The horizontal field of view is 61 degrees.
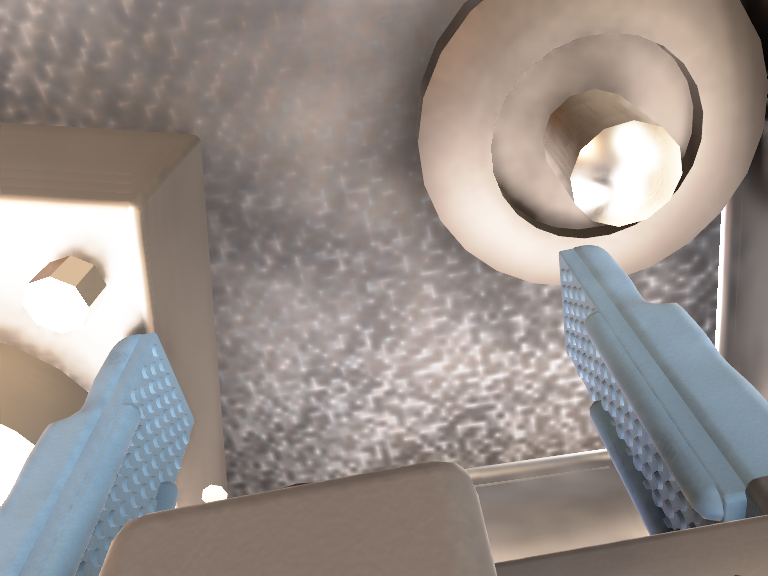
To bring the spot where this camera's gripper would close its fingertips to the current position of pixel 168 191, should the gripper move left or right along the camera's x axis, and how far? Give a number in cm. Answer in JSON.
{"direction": "left", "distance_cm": 4.8}

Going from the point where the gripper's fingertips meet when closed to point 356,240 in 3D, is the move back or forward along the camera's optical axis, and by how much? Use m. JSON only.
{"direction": "forward", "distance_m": 0.043}

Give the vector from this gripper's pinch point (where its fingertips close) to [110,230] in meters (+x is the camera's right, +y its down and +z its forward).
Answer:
(-0.055, -0.025, -0.017)

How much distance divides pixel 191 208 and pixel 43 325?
53 mm

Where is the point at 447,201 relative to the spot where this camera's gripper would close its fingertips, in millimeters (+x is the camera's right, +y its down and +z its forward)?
(21, -36, 16)

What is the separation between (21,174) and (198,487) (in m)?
0.109

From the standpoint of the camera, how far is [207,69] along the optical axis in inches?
6.95

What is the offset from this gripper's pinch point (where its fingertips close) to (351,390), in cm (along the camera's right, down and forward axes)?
(-0.7, 2.4, 7.1)

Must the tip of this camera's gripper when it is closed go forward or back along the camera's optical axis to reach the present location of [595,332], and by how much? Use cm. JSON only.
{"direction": "back", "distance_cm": 3.7}

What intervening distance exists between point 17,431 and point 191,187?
0.245ft

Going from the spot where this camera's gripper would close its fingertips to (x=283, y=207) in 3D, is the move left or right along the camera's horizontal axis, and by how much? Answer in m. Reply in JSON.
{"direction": "left", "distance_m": 0.026}

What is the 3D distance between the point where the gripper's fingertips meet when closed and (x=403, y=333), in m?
0.060

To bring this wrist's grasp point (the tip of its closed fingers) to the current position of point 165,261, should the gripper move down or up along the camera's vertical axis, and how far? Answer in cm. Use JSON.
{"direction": "up", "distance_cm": 1.9}

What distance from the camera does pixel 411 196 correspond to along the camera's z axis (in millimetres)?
194

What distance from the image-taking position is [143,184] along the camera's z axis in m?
0.149

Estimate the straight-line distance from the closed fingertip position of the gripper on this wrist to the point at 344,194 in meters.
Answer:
0.054

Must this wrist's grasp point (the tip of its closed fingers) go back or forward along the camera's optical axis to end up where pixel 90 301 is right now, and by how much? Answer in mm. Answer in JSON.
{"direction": "back", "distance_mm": 18}

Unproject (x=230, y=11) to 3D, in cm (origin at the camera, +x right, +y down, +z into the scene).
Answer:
(-4.0, -7.2, 16.9)

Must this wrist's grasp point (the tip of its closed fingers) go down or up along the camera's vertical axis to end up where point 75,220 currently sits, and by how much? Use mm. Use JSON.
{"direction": "up", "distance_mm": 27}

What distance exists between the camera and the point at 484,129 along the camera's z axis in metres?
0.160
